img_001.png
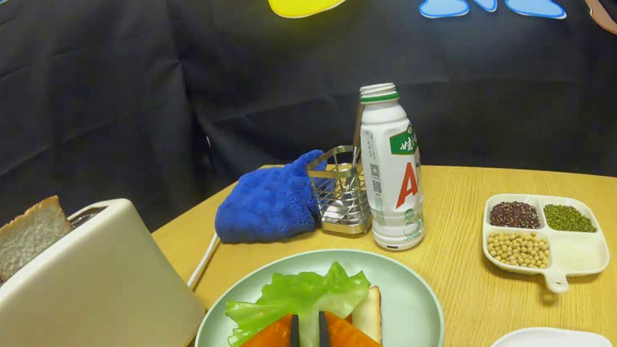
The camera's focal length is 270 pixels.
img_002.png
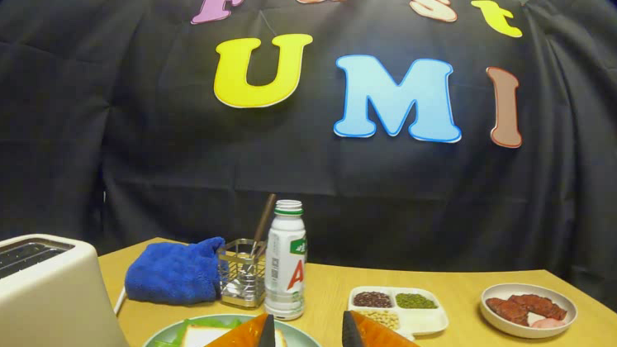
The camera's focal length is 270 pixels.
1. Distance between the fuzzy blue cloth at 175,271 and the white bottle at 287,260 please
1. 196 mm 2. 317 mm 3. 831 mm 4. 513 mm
1
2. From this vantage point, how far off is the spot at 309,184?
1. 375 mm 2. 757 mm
2
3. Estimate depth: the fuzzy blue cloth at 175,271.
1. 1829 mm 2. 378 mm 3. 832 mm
2
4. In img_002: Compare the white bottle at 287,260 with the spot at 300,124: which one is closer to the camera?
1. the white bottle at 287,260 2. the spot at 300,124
1
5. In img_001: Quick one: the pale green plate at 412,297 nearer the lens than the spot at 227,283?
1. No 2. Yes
2
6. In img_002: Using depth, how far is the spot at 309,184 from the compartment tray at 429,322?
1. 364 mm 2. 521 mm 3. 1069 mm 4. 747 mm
2
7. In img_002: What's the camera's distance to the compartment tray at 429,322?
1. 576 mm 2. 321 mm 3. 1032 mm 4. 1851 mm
2
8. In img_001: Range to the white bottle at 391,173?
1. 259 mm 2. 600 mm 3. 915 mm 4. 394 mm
1
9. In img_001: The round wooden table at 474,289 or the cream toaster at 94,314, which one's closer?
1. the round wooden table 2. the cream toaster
2
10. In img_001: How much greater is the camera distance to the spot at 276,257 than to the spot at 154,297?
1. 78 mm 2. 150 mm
2
